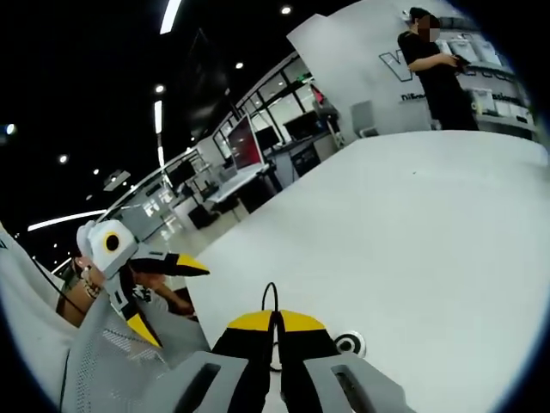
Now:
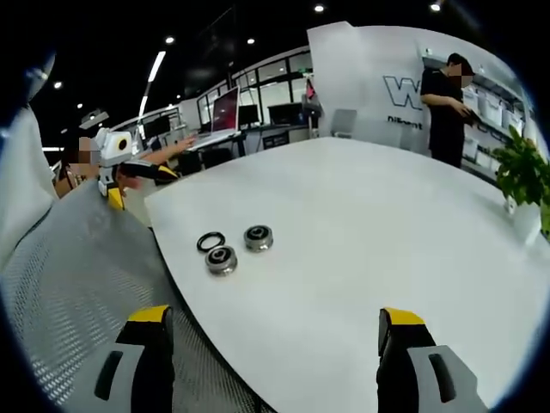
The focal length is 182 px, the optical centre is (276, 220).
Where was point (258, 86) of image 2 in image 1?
[265, 107]
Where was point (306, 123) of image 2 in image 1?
[327, 129]
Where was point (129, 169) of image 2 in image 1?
[146, 265]
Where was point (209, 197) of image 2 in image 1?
[257, 268]
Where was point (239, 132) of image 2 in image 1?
[266, 165]
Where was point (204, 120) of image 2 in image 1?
[226, 155]
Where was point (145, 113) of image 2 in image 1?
[166, 162]
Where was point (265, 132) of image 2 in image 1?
[291, 152]
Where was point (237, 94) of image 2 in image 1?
[248, 121]
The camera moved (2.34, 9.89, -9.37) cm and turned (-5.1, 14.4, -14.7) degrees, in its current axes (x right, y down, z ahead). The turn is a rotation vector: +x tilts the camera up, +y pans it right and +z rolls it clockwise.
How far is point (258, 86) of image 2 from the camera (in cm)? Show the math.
Same point in image 1: (265, 107)
Lens distortion: too large to triangulate
Depth ≈ 337.2 cm
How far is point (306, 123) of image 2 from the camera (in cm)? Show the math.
Same point in image 1: (327, 129)
Lens distortion: too large to triangulate
Depth ≈ 240.1 cm
